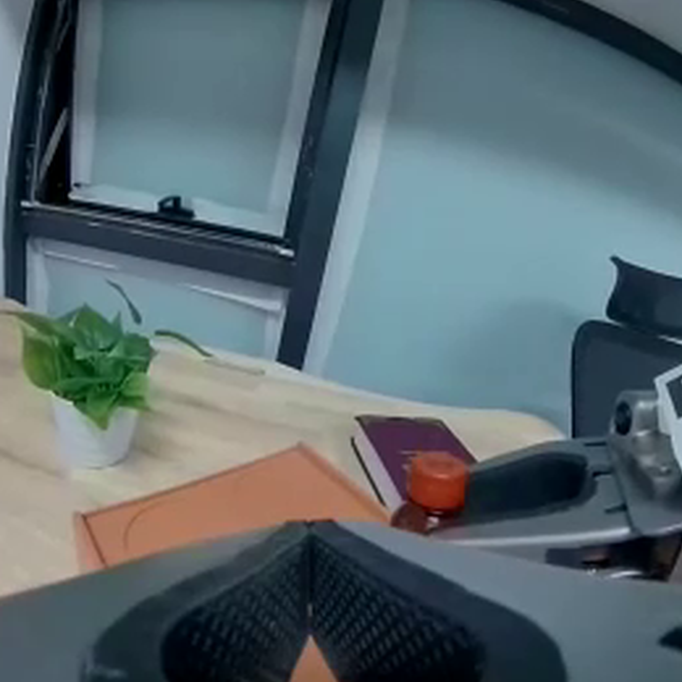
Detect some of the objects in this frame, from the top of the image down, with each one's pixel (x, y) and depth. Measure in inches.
- potted green plant: [93, 368], 15.9 in
- dark red book: [386, 447], 20.3 in

